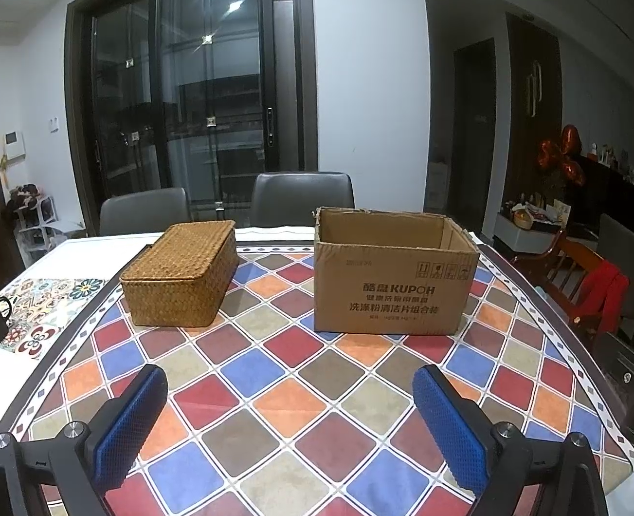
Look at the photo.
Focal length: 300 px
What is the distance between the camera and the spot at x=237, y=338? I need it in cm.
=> 43.7 centimetres
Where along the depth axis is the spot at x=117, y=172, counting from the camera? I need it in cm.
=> 164.3 centimetres
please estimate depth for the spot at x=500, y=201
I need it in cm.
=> 237.5 centimetres
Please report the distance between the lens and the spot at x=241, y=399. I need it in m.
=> 0.333 metres
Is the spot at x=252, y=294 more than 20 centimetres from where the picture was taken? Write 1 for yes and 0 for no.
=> 1
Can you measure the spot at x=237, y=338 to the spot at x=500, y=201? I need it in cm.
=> 274.8 centimetres
